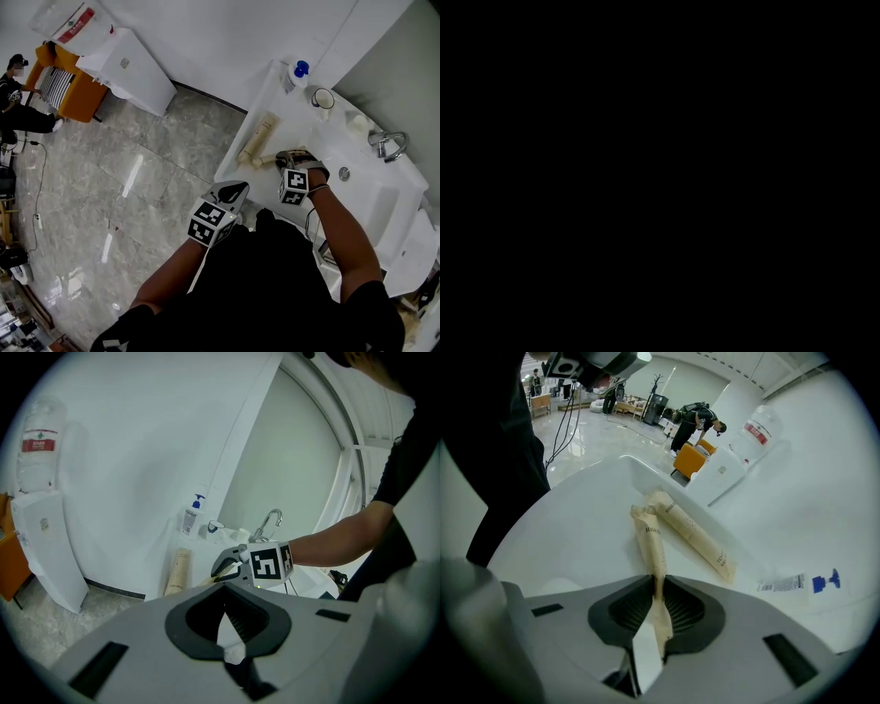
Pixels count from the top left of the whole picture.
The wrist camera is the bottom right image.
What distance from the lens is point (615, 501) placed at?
0.140 meters

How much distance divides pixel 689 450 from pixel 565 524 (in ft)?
5.407

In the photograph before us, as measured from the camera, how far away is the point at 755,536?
356 millimetres

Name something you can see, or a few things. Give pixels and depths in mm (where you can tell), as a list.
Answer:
- beige tube (649, 541)
- sink counter (564, 532): 98 mm

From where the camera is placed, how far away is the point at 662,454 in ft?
6.128

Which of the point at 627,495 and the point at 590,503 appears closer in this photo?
the point at 590,503

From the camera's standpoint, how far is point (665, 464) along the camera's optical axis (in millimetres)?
1739

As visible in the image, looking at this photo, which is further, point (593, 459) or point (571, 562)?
point (593, 459)

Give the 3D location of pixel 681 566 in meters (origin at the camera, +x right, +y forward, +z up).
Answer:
(0.030, 0.140, -0.059)

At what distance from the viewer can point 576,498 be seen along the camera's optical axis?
0.379 feet

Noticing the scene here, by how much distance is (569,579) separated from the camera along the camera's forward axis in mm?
85

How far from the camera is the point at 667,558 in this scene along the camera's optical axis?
5.37 inches

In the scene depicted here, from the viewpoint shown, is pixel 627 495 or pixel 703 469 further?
pixel 703 469

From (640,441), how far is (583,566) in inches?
98.55

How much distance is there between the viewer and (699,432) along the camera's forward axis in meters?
2.277

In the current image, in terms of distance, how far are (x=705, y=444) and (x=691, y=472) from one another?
1.396 metres

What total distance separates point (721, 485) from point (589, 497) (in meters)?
0.961

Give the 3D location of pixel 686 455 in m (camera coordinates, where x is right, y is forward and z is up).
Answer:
(0.383, 1.322, 1.016)
